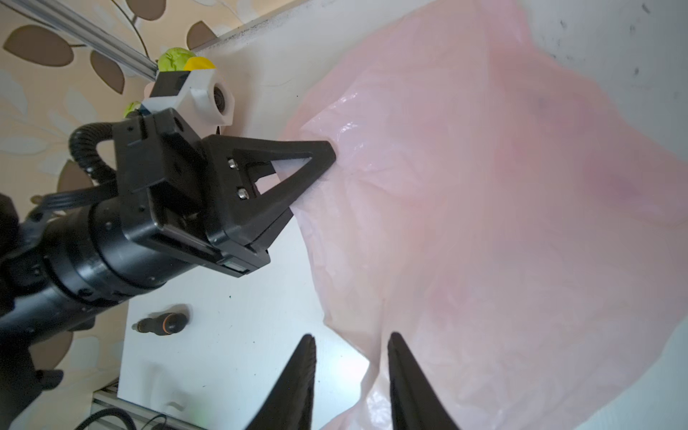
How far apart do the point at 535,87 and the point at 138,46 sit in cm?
82.7

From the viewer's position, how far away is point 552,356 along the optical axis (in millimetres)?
229

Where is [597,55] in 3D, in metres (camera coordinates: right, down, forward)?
(0.273, -0.160, 0.265)

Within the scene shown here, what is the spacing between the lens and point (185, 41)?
22.38 inches

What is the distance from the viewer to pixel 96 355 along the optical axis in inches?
20.69

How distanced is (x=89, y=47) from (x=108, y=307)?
0.73 meters

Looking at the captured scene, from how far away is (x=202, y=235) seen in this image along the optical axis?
0.13 m

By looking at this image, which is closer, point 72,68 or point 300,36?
point 300,36

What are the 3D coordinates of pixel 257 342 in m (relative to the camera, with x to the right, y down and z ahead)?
(-0.151, 0.199, 0.382)

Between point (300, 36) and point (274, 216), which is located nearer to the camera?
point (274, 216)

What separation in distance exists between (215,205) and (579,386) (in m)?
0.34

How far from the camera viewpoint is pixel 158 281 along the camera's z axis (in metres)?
0.14

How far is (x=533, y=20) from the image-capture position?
295mm

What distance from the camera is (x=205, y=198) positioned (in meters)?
0.14

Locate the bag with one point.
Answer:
[484, 187]

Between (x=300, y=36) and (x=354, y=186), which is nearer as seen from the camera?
(x=354, y=186)

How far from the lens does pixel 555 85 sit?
269 millimetres

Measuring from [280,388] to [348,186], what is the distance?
0.12 metres
